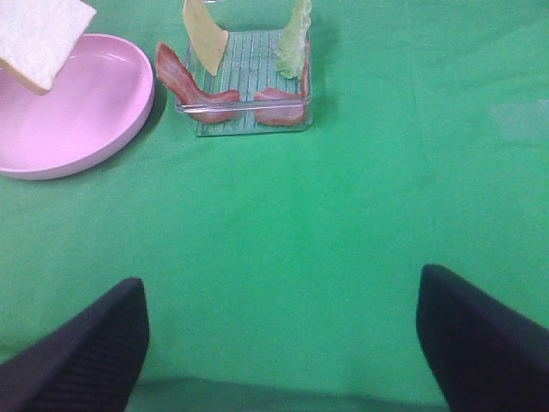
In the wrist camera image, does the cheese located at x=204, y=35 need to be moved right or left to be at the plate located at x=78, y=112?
left
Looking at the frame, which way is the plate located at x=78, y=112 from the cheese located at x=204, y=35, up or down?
down
